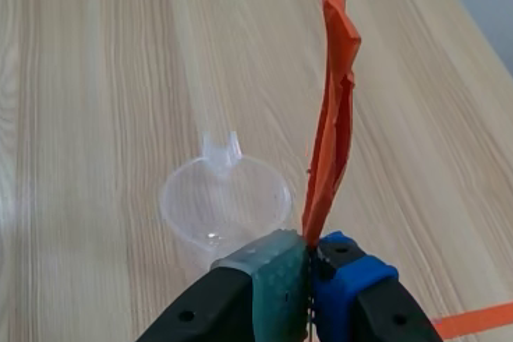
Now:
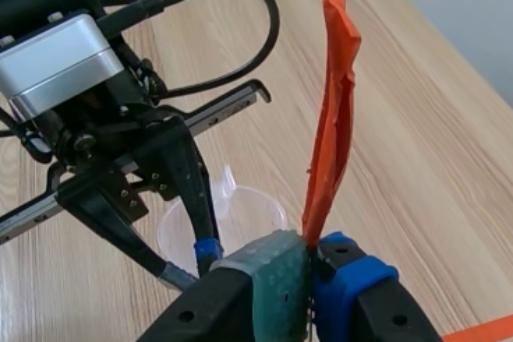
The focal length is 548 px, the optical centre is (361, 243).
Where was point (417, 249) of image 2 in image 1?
[412, 230]
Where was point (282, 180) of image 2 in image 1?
[285, 144]
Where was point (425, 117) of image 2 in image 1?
[435, 92]
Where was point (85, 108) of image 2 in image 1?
moved
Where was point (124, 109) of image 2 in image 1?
moved
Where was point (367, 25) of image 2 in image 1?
out of view
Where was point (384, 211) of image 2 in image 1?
[383, 187]
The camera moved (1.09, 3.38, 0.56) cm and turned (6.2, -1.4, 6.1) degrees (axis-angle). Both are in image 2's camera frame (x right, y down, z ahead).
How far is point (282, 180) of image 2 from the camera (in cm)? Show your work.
Match in image 1: (285, 144)
Lens distortion: small
With the camera's turn undone = (285, 144) rotated by (-6.2, 1.4, -6.1) degrees = (293, 212)
Parallax in y = 212 - 180 = 32 px
Pixels from centre = 212 - 243 = -31 px
Depth = (focal length × move down - pixels from centre × move ahead) / parallax = (548 × 3.38 - (-31) × 0.56) / 32 = (1852.24 - (-17.36)) / 32 = 1869.6 / 32 = 58.4 cm
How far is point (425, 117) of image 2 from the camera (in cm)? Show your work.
Match in image 1: (435, 92)
Lens distortion: small
With the camera's turn undone = (435, 92) rotated by (-6.2, 1.4, -6.1) degrees = (434, 146)
Parallax in y = 146 - 117 = 29 px
Pixels from centre = 146 - 243 = -97 px
Depth = (focal length × move down - pixels from centre × move ahead) / parallax = (548 × 3.38 - (-97) × 0.56) / 29 = (1852.24 - (-54.32)) / 29 = 1906.56 / 29 = 65.7 cm
